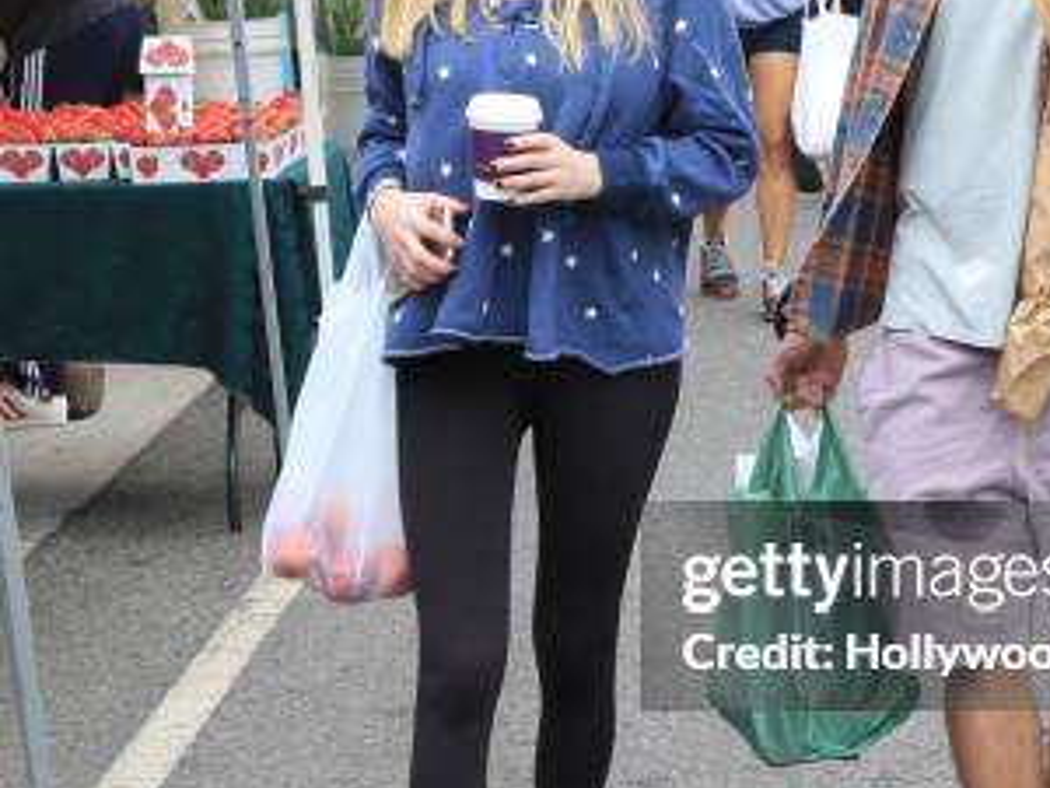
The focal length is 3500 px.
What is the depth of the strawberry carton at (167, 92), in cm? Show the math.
Edge pixels: (166, 35), (169, 136)
Real size ≈ 23.8 cm
Apparent size = √((169 − 166)² + (136 − 35)²) = 101 px
Depth = focal length × real size ÷ apparent size = 3500 × 23.8 ÷ 101 = 824.8 cm
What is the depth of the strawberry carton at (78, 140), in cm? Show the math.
Edge pixels: (82, 107), (82, 183)
Real size ≈ 17.8 cm
Apparent size = 183 − 107 = 76 px
Depth = focal length × real size ÷ apparent size = 3500 × 17.8 ÷ 76 = 819.7 cm
